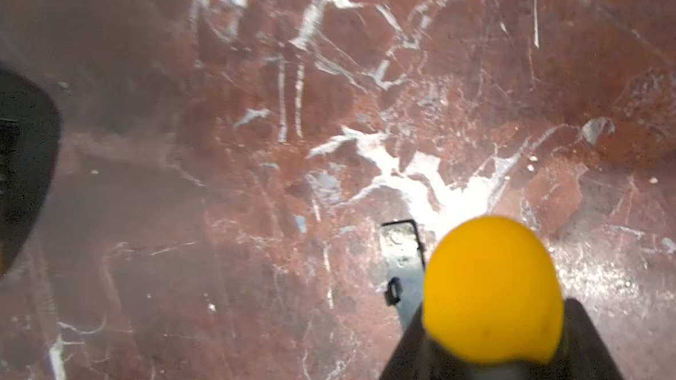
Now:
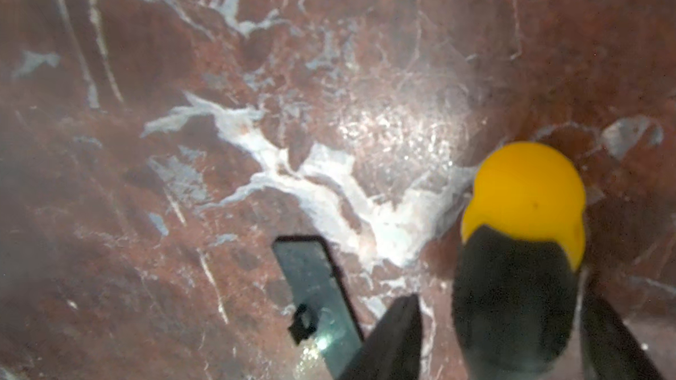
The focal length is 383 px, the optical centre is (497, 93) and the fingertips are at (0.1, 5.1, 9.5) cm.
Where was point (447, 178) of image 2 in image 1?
[495, 167]
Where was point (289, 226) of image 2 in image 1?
[392, 214]
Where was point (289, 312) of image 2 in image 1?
[381, 289]
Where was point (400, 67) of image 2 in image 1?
[470, 100]
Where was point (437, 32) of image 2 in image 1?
[491, 79]
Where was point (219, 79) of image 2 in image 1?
[365, 116]
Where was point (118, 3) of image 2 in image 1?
[315, 76]
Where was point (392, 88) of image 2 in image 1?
[465, 113]
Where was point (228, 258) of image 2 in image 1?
[344, 246]
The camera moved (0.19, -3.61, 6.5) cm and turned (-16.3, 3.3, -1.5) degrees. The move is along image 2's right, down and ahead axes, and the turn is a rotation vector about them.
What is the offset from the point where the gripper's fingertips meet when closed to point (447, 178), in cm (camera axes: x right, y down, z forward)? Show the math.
In image 1: (495, 167)
Lens distortion: small
With the camera's turn undone = (495, 167) rotated by (16.3, -3.3, 1.5) degrees = (472, 57)
Parallax in y = 57 - 178 = -121 px
Pixels from centre = 57 - 93 = -36 px
Depth = (focal length * move down - pixels from centre * move ahead) / parallax = (383 * (-3.61) - (-36) * 6.5) / (-121) = (-1382.63 - (-234)) / (-121) = -1148.63 / (-121) = 9.5 cm
Right of the camera = (x - centre x) * depth / focal length = (447 - 497) * 9.5 / 383 = -1.2 cm
Down from the camera = (y - centre y) * depth / focal length = (178 - 93) * 9.5 / 383 = 2.1 cm
From the fingertips = (right, down, depth) - fingertips = (-1.2, 2.1, 9.5) - (0.1, 5.1, 9.5) = (-1.3, -3.0, 0.0) cm
Between the fingers? no
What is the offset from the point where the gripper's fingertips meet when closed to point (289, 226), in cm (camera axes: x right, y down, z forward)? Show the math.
In image 1: (392, 214)
Lens distortion: small
With the camera's turn undone = (392, 214) rotated by (16.3, -3.3, 1.5) degrees = (372, 99)
Parallax in y = 99 - 226 = -127 px
Pixels from centre = 99 - 93 = 6 px
Depth = (focal length * move down - pixels from centre * move ahead) / parallax = (383 * (-3.61) - 6 * 6.5) / (-127) = (-1382.63 - 39) / (-127) = -1421.63 / (-127) = 11.2 cm
Right of the camera ≈ -6.1 cm
Down from the camera ≈ 3.6 cm
From the fingertips = (right, down, depth) - fingertips = (-6.1, 3.6, 11.2) - (0.1, 5.1, 9.5) = (-6.2, -1.5, 1.7) cm
Between the fingers? no
